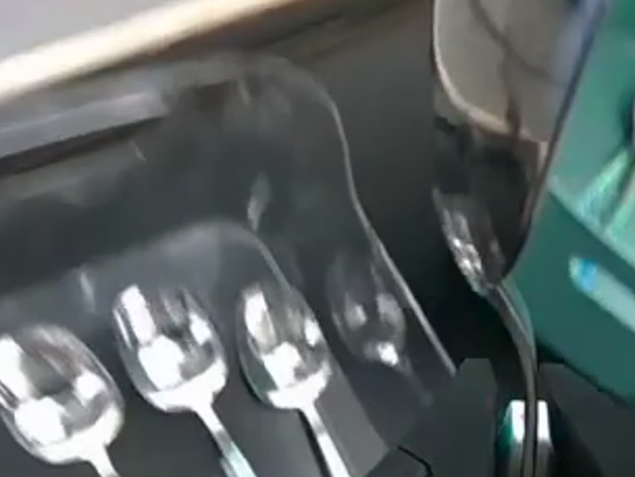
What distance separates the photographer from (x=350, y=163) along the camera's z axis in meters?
0.358

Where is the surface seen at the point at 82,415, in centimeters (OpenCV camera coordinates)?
(-8.8, 6.8, 27.7)

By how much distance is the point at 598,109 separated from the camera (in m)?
0.404

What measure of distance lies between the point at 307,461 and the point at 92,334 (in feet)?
0.332

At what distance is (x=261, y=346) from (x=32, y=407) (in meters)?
0.088

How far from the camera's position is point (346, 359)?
1.018 ft

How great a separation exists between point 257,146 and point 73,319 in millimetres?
118

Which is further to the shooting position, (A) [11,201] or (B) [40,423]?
(A) [11,201]

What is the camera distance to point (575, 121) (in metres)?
0.397

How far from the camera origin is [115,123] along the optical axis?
336 millimetres

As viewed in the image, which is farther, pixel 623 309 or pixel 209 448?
pixel 209 448

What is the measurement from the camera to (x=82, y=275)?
0.304 m

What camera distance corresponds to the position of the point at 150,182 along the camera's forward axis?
1.084 ft

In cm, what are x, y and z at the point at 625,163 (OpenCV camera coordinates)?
(18.8, -4.7, 38.9)

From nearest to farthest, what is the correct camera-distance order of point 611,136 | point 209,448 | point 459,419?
point 459,419 < point 209,448 < point 611,136

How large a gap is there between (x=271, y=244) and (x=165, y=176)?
58 millimetres

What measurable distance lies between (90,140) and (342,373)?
15.4cm

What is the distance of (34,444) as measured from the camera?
271mm

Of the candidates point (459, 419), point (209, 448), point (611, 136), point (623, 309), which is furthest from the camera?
point (611, 136)

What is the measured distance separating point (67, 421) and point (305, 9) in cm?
24.2

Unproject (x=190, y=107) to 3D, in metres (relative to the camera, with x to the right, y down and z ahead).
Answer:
(-0.059, -0.063, 0.350)

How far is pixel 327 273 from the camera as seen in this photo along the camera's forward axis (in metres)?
0.328

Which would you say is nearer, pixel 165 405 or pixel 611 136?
pixel 165 405
